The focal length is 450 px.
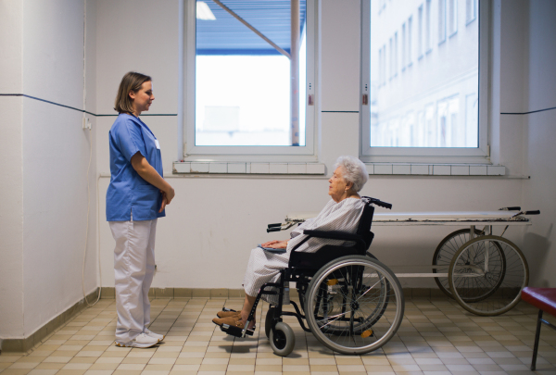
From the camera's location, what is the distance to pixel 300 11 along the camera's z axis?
3709mm

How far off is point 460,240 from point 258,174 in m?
1.67

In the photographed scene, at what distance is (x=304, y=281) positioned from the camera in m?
2.34

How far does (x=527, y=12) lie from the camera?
3.46m

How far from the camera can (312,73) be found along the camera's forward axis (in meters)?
3.68

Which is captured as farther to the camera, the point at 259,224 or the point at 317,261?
the point at 259,224

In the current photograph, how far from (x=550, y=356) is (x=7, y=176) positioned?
3.01 metres

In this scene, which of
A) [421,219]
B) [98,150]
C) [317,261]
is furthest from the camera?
[98,150]

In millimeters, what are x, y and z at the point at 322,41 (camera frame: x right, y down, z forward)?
(342, -1137, 3494)

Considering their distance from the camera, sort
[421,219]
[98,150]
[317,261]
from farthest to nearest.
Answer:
[98,150], [421,219], [317,261]

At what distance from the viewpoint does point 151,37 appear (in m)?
3.49

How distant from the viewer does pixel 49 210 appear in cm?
270

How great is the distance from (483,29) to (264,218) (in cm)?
235

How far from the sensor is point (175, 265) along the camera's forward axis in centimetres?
352

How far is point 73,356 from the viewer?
235 centimetres

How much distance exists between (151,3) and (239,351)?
2.66 meters

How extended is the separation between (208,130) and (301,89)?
846 millimetres

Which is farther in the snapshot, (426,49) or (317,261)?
(426,49)

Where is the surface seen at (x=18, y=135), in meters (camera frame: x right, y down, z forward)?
(-1.37, -0.27, 2.37)

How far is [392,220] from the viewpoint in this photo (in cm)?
283

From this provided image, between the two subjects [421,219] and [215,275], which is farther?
[215,275]

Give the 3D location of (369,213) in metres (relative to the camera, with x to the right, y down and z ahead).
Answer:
(0.47, 0.13, 2.33)

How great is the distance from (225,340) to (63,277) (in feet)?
3.81
